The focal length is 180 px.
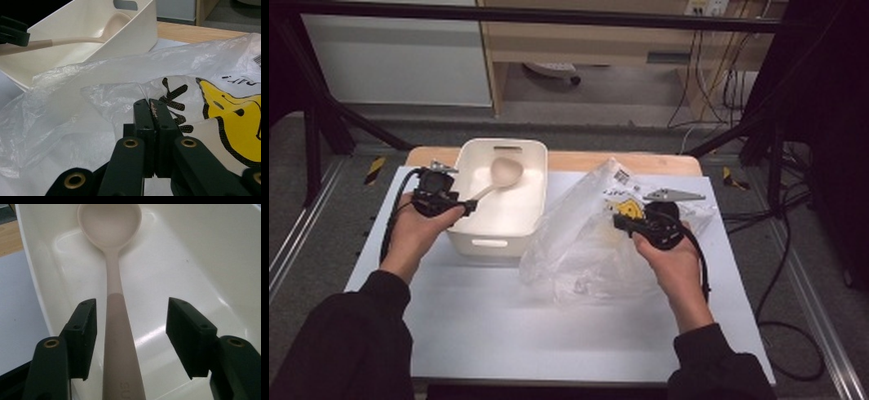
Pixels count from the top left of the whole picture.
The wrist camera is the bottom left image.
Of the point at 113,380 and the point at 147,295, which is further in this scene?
the point at 147,295

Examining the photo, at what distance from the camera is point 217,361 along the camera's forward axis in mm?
70

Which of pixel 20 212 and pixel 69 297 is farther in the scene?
pixel 69 297

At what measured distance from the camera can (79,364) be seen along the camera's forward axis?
0.241 ft

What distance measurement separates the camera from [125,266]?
0.810ft

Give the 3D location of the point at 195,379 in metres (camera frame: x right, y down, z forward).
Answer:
(0.067, 0.082, 0.191)

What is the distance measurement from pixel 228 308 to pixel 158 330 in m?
0.093

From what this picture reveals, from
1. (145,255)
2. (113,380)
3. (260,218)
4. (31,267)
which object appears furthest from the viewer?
(145,255)

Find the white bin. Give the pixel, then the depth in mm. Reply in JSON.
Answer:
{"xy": [194, 265], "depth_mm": 255}

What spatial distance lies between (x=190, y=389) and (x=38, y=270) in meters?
0.185

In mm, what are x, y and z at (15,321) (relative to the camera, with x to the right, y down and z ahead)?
(-140, 23, 201)

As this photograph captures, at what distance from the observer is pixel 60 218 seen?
0.780 ft

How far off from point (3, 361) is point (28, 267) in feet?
0.410

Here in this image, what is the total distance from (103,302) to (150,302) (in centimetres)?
5.9

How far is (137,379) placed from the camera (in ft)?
0.259

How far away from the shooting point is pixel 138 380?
0.258ft

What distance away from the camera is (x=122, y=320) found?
0.110 meters

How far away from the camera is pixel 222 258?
0.222 m
